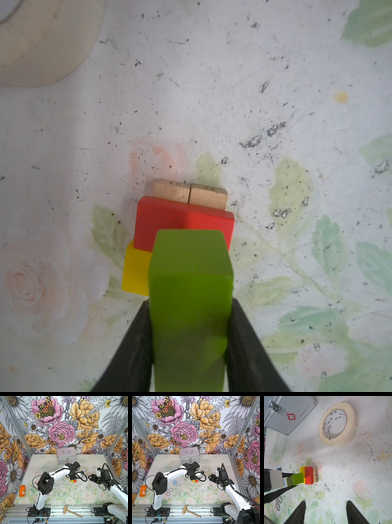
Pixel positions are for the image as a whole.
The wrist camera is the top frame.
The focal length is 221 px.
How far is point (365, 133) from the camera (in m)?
0.14
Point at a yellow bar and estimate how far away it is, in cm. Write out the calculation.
Location: (135, 268)
Edge pixels: (134, 293), (139, 249)
Apparent span = sqrt((139 - 134)^2 + (293 - 249)^2) = 44 px
Actual span: about 2.9 cm
Distance from the camera = focal length * actual span / apparent span = 221 * 2.9 / 44 = 14.6 cm
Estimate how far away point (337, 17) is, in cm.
13.3
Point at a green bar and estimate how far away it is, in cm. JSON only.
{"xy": [190, 288], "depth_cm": 7.5}
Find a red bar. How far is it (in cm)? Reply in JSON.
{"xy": [176, 220], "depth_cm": 13.5}
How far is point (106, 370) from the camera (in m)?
0.06
